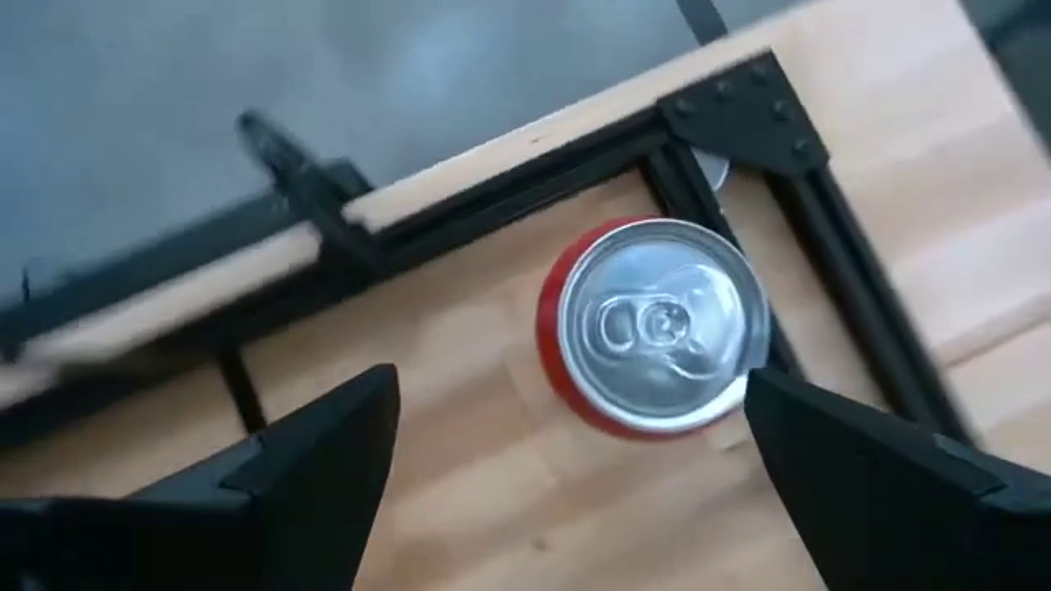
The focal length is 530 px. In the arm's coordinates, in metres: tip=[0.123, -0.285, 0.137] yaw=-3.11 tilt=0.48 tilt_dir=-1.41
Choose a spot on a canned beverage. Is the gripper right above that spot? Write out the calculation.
Canned beverage: at (654, 309)
Where the gripper would land: (578, 370)
Offset right in the picture ≈ 0.026 m
Offset up in the picture ≈ 0.022 m
Picture right, in the arm's axes = (cos(yaw), sin(yaw)) = (cos(-3.11), sin(-3.11)) = (-1.000, -0.032)
Picture up, in the arm's axes = (-sin(yaw), cos(yaw)) = (0.032, -1.000)
Move = offset right × picture right + offset up × picture up = 0.026 × (-1.000, -0.032) + 0.022 × (0.032, -1.000) = (-0.025, -0.023) m
Goal = tip + move = (0.123, -0.285) + (-0.025, -0.023) = (0.098, -0.308) m
Distance to move = √((-0.025)² + (-0.023)²) = 0.034 m
Lined up (within 0.02 m)? 0.034 ≥ 0.02, so no
